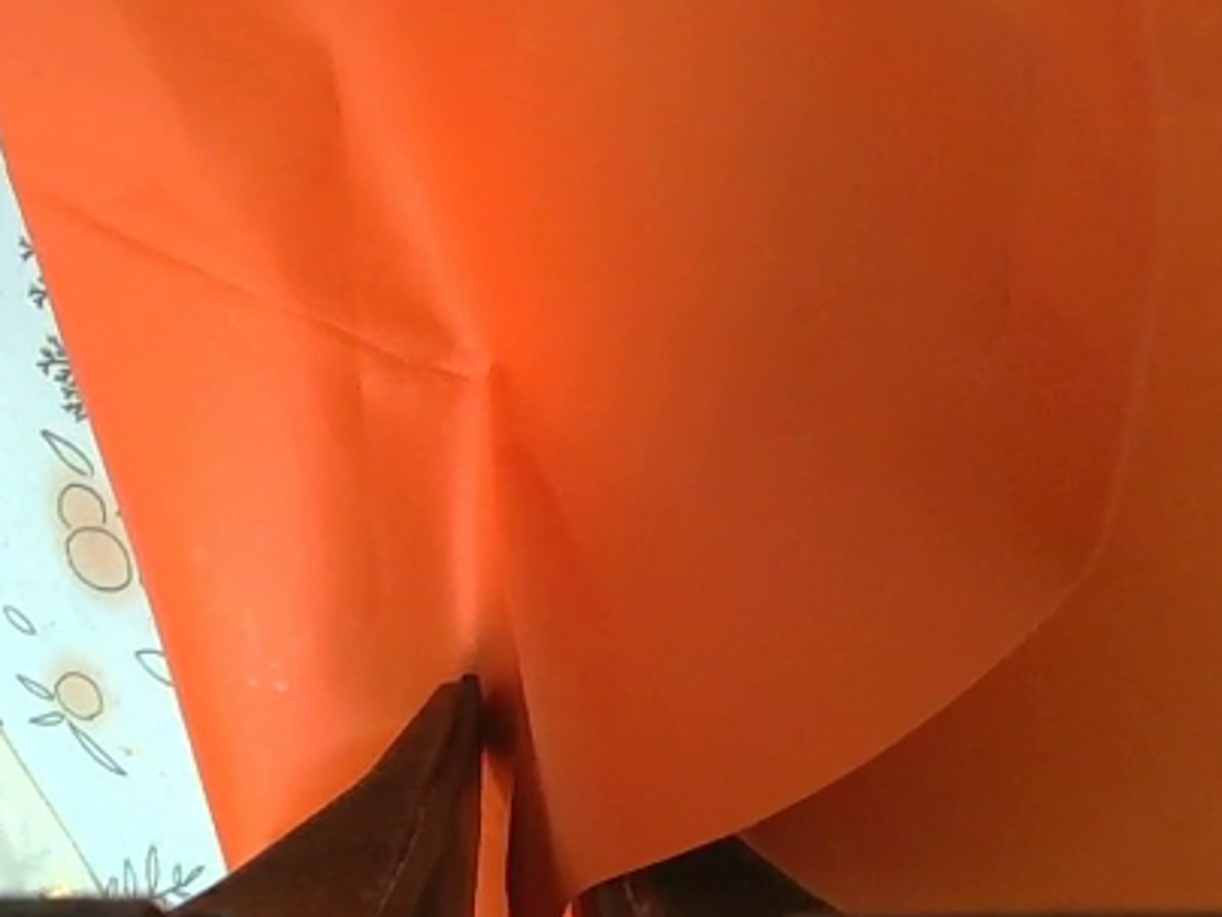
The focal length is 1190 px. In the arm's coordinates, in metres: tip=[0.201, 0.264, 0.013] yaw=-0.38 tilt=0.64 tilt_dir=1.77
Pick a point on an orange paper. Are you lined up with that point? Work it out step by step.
Orange paper: at (621, 276)
Where the gripper would land if lowered straight down: (528, 712)
Gap right in the image: about 0.012 m
Gap up in the image: about 0.056 m
Image right, in the arm's axes = (cos(yaw), sin(yaw)) = (cos(-0.38), sin(-0.38)) = (0.929, -0.371)
Image up, in the arm's axes = (-sin(yaw), cos(yaw)) = (0.371, 0.929)
Move = gap right * image right + gap up * image up = 0.012 * (0.929, -0.371) + 0.056 * (0.371, 0.929) = (0.032, 0.048) m
New position = tip + move = (0.201, 0.264) + (0.032, 0.048) = (0.233, 0.312) m
Distance to move = sqrt(0.032^2 + 0.048^2) = 0.058 m
Lined up (within 0.02 m)? 0.058 >= 0.02, so no
